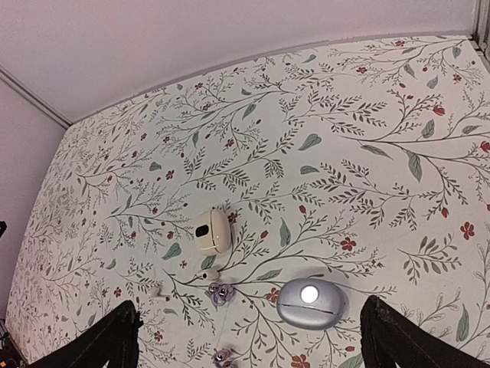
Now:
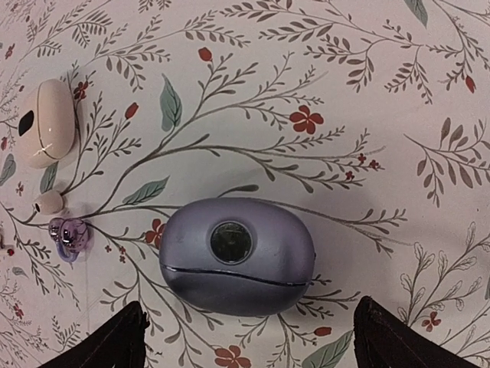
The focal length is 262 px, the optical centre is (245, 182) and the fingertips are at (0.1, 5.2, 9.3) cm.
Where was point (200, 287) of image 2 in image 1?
[294, 314]
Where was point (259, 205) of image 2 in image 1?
[323, 282]
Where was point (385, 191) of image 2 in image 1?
[385, 277]
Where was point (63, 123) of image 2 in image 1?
[225, 235]
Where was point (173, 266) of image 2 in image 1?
[284, 303]
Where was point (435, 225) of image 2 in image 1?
[414, 295]
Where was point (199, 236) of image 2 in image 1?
[296, 292]
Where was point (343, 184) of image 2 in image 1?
[363, 274]
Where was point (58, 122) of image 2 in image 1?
[223, 234]
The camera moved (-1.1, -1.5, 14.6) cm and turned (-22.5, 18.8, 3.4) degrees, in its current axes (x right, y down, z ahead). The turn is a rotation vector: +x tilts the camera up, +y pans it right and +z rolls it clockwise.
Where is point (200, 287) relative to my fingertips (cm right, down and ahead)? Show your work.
Match in image 1: (294, 314)
Lens distortion: too large to triangulate
Depth by eye ≈ 9.2 cm
Right of the camera ≈ -1.7 cm
Down from the camera ≈ 3.9 cm
From the fingertips = (right, down, depth) − fingertips = (-1.7, 3.9, 9.2) − (0.1, 5.2, 9.3) = (-1.8, -1.3, -0.1) cm
Would the fingertips close on that exact spot? maybe
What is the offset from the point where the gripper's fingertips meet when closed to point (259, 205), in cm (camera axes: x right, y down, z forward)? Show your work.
Match in image 1: (323, 282)
Lens distortion: too large to triangulate
Depth by eye ≈ 9.8 cm
Right of the camera = (x − centre x) × depth ÷ focal length = (259 − 245) × 9.8 ÷ 262 = 0.5 cm
Down from the camera = (y − centre y) × depth ÷ focal length = (205 − 182) × 9.8 ÷ 262 = 0.9 cm
From the fingertips = (right, down, depth) − fingertips = (0.5, 0.9, 9.8) − (0.1, 5.2, 9.3) = (0.4, -4.3, 0.5) cm
Would the fingertips close on that exact spot? no
